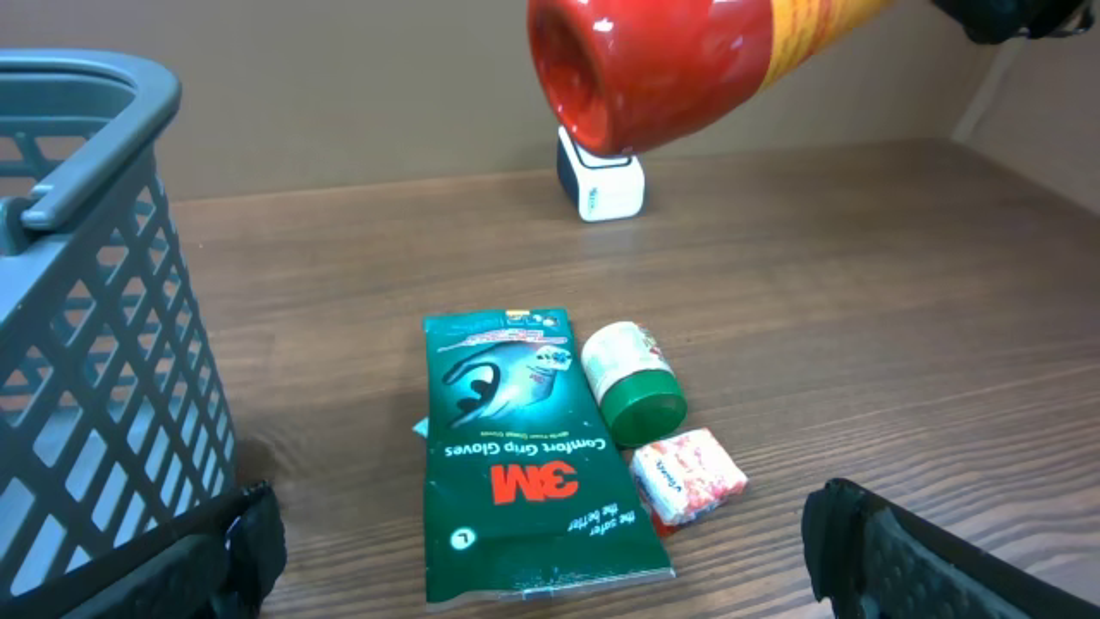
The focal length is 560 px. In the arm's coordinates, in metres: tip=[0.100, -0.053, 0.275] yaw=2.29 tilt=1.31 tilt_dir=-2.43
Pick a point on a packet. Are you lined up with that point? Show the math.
Packet: pixel (537, 523)
Spot straight below the gripper: below the image
Offset right in the image ~ 0.005 m
Offset up in the image ~ 0.122 m
Image right, in the arm's axes = (cos(yaw), sin(yaw)) = (cos(2.29), sin(2.29)) = (-0.659, 0.752)
Image up, in the arm's axes = (-sin(yaw), cos(yaw)) = (-0.752, -0.659)
Move = offset right * image right + offset up * image up = 0.005 * (-0.659, 0.752) + 0.122 * (-0.752, -0.659) = (-0.095, -0.077) m
New position = tip + move = (0.100, -0.053) + (-0.095, -0.077) = (0.005, -0.130) m
Distance to move = sqrt((-0.095)**2 + (-0.077)**2) = 0.122 m
Lined up (within 0.02 m)? 0.122 >= 0.02, so no
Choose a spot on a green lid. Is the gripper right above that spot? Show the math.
Green lid: pixel (643, 406)
Spot straight below the gripper: below the image
Offset right in the image ~ 0.082 m
Offset up in the image ~ 0.222 m
Image right, in the arm's axes = (cos(yaw), sin(yaw)) = (cos(2.29), sin(2.29)) = (-0.659, 0.752)
Image up, in the arm's axes = (-sin(yaw), cos(yaw)) = (-0.752, -0.659)
Move = offset right * image right + offset up * image up = 0.082 * (-0.659, 0.752) + 0.222 * (-0.752, -0.659) = (-0.221, -0.085) m
New position = tip + move = (0.100, -0.053) + (-0.221, -0.085) = (-0.121, -0.138) m
Distance to move = sqrt((-0.221)**2 + (-0.085)**2) = 0.237 m
Lined up (within 0.02 m)? 0.237 >= 0.02, so no
